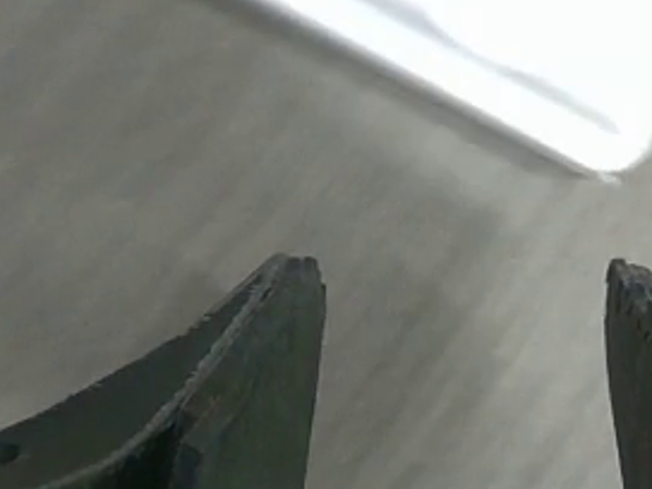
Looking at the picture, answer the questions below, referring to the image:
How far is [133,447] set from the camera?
8.2cm

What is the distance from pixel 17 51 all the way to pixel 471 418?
0.113m

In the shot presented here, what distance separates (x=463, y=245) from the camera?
192 millimetres

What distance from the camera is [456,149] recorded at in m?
0.190

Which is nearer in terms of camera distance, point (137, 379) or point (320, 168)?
point (137, 379)

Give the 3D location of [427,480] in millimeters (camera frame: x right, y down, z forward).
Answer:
(21, 48, 196)

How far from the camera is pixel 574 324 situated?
19.6 cm

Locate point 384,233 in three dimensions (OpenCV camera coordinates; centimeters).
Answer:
(1.2, -0.2, 19.0)

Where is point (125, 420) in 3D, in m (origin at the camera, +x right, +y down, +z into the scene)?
(-0.017, 0.016, 0.090)

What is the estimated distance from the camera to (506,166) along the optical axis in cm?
19.1

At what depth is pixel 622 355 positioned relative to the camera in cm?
12.6

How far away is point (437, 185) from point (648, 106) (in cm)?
4.6

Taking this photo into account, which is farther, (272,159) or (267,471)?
(272,159)

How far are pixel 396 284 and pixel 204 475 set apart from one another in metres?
0.107

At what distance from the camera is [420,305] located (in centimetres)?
19.2

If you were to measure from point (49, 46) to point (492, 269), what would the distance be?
0.095 meters

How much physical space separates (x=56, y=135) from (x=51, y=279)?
0.087ft

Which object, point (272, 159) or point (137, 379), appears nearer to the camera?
point (137, 379)

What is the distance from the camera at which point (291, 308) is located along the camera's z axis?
0.126 meters

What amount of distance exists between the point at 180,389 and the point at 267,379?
0.016 metres

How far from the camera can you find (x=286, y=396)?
4.84 inches
